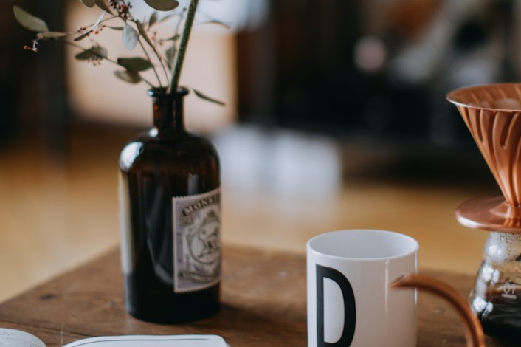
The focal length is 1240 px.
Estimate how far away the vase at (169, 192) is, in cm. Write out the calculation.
Edges: (163, 88), (167, 324)
Real size ≈ 22.9 cm
Apparent size = √((167 - 163)² + (324 - 88)²) = 236 px
Distance = focal length · real size / apparent size = 1240 · 22.9 / 236 = 120.3 cm
